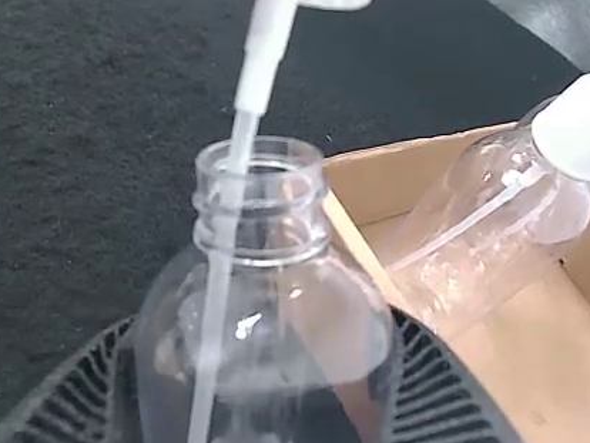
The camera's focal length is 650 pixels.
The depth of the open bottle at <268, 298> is 107 mm.
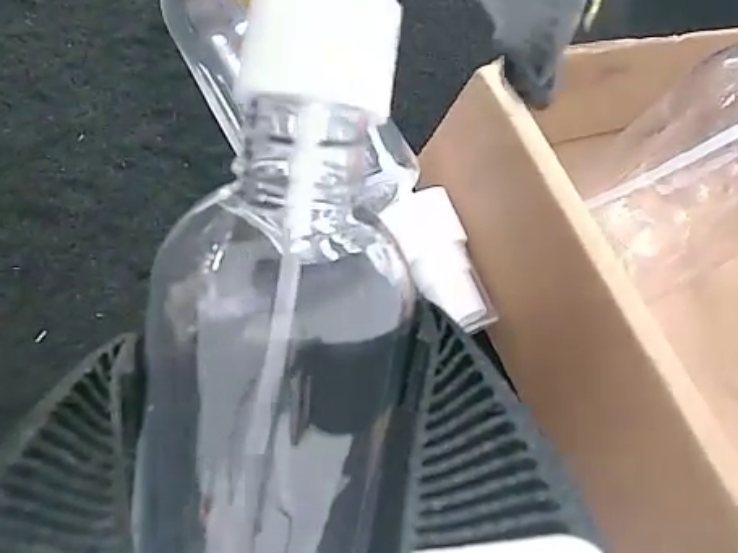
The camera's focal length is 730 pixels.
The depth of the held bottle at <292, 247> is 106 mm.
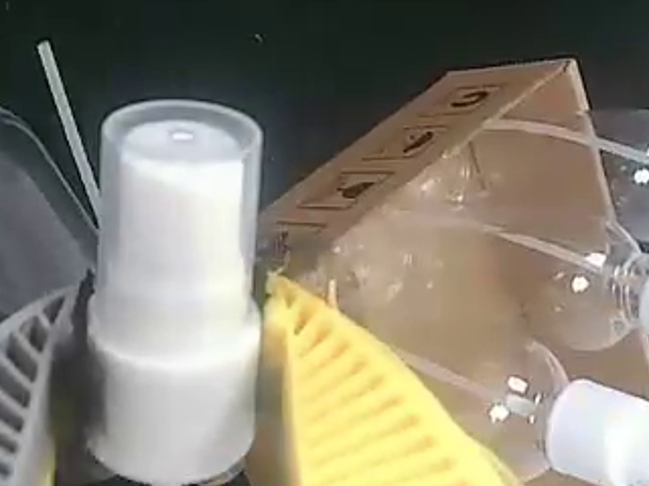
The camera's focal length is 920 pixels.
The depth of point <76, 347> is 117 mm.
